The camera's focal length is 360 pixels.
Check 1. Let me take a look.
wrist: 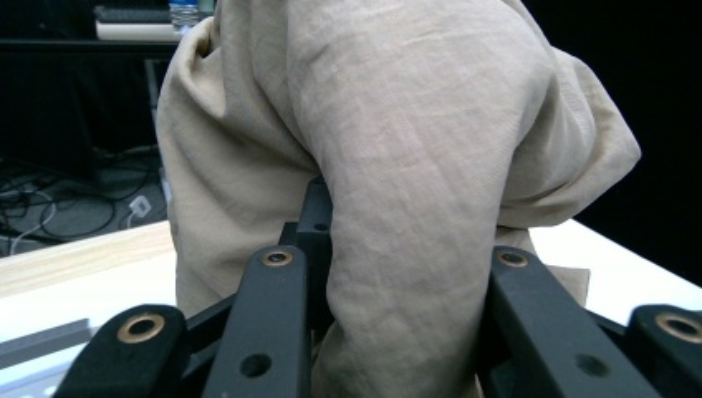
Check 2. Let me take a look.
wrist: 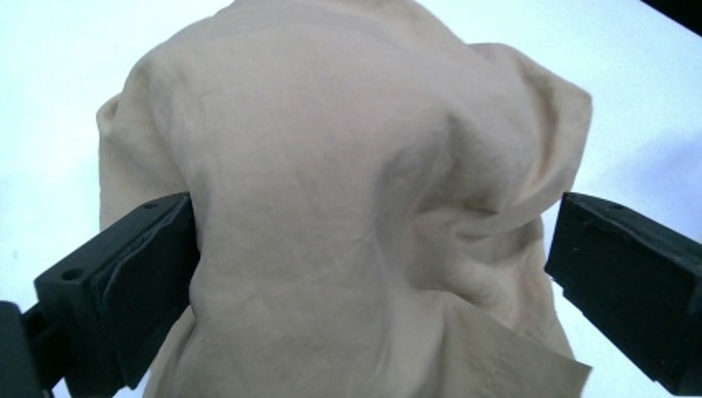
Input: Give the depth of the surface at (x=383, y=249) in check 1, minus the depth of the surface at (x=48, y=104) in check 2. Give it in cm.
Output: -12.3 centimeters.
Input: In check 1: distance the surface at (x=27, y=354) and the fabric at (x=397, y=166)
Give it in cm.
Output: ~29.2 centimeters.
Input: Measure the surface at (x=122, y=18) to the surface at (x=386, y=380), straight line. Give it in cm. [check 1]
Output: ~130.6 centimeters.
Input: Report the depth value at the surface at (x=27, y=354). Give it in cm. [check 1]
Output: ~23.0 centimeters.
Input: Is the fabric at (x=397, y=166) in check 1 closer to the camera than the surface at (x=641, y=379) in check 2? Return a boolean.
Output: True
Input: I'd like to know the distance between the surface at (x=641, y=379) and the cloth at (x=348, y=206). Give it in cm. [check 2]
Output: ~17.8 centimeters.
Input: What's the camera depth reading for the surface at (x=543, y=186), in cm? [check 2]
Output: ~12.2 centimeters.
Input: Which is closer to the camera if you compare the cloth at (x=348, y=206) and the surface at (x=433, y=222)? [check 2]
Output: The cloth at (x=348, y=206).
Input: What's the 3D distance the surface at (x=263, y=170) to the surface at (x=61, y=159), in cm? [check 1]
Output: ~177.6 centimeters.
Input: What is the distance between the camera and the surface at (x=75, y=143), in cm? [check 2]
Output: ~17.7 centimeters.
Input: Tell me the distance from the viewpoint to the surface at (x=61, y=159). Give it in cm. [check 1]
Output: ~145.0 centimeters.
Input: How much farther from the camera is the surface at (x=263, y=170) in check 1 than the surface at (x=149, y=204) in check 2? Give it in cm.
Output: 2.6 centimeters.
